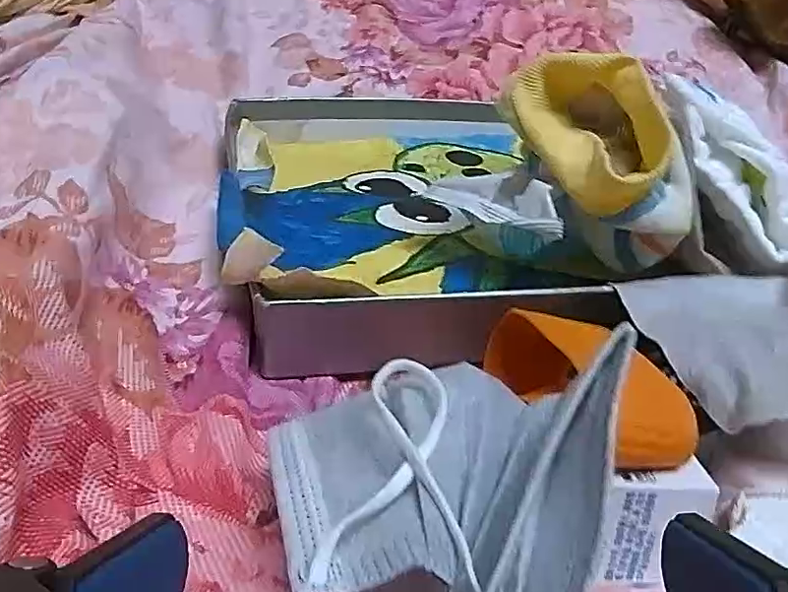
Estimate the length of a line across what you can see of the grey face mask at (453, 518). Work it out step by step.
Real span ≈ 7.3 cm
Endpoints: (285, 544), (605, 496)
Span in the image = √((605 - 285)² + (544 - 496)²) = 324 px
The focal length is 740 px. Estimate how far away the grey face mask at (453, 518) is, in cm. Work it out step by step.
Depth = focal length · real span / span in the image = 740 · 7.3 / 324 = 16.7 cm
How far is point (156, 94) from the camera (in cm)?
45.5
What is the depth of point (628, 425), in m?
0.21
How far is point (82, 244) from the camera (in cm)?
23.1
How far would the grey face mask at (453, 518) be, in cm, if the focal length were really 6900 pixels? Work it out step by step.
Depth = focal length · real span / span in the image = 6900 · 7.3 / 324 = 155.5 cm
